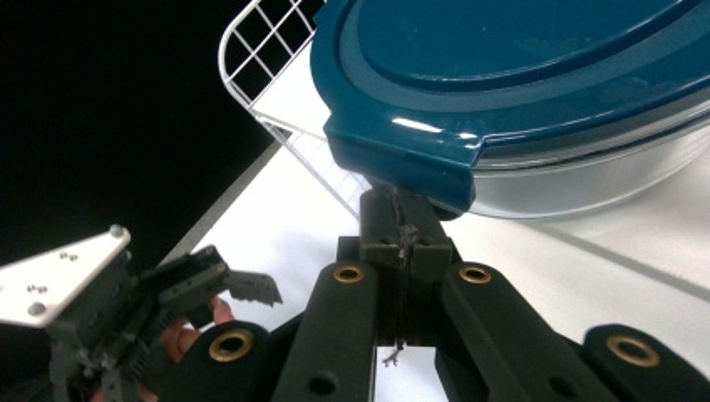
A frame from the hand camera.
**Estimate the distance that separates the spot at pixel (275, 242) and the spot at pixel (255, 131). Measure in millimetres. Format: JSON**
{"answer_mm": 867}

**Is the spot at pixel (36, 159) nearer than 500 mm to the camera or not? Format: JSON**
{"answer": false}

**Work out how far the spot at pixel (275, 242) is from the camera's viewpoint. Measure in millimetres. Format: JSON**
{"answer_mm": 479}

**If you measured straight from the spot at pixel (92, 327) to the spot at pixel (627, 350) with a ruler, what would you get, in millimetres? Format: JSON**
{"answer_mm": 247}

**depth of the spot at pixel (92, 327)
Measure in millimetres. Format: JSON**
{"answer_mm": 205}

